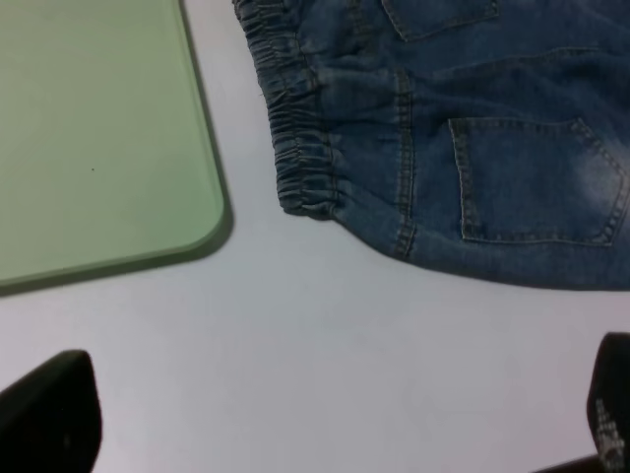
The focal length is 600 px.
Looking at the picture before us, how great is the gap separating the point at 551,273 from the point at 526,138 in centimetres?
11.7

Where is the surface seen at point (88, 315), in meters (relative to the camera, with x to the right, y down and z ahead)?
(-0.142, 0.047, 0.367)

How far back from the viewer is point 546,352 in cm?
37.8

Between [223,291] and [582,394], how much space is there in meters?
0.229

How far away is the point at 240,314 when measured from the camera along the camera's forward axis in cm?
37.9

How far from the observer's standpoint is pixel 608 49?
20.03 inches

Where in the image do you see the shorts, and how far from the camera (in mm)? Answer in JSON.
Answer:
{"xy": [443, 129], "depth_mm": 464}

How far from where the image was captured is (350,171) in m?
0.436

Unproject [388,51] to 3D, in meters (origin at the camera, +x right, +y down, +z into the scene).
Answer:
(0.055, -0.152, 0.487)

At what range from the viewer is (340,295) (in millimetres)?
393

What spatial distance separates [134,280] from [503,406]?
241 mm

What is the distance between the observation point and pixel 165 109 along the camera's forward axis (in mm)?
449

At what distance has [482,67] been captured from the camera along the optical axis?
1.599ft

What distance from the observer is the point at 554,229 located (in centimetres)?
42.1

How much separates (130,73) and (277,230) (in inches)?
6.83
